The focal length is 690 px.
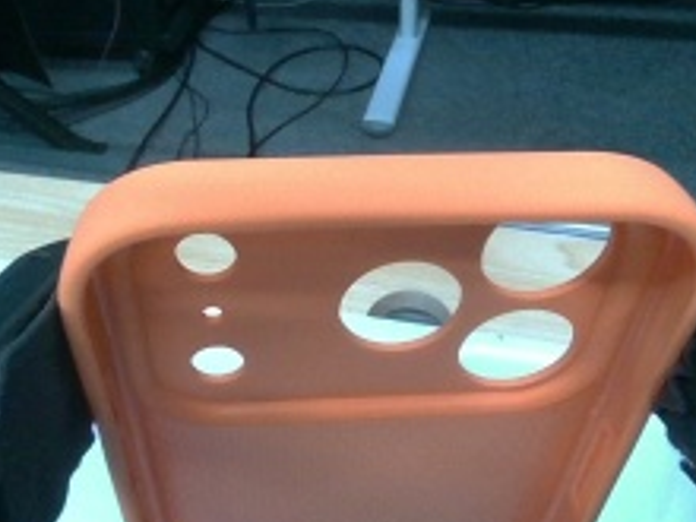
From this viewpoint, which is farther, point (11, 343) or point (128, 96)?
point (128, 96)

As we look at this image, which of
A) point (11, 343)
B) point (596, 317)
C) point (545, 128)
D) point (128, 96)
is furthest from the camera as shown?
point (128, 96)

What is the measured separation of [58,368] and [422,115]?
4.919ft

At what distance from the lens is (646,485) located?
300 millimetres

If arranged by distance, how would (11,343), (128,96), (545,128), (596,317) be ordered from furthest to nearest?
(128,96) → (545,128) → (596,317) → (11,343)

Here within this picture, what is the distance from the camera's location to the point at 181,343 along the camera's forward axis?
86 mm

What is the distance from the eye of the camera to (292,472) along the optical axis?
0.329 ft

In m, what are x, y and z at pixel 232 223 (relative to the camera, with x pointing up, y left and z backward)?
(0.004, 0.012, -0.068)

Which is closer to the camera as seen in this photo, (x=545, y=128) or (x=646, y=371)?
(x=646, y=371)

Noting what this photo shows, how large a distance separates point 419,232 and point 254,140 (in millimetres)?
1457

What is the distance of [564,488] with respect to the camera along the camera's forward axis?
0.351 feet

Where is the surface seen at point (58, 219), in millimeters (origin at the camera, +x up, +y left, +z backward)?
(29, 202, -466)

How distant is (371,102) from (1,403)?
148.7 cm

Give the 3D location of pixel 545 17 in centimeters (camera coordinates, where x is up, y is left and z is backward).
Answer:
(62.0, -50.0, -176.0)

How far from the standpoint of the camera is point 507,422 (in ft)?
0.318

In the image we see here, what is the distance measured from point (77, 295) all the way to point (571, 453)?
0.072 metres

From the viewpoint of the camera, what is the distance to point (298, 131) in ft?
4.957

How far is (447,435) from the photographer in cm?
9.8

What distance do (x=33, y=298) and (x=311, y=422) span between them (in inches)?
1.58

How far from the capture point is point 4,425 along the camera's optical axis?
0.065 m

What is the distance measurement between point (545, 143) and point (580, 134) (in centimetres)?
8.0

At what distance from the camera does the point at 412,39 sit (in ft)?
5.396
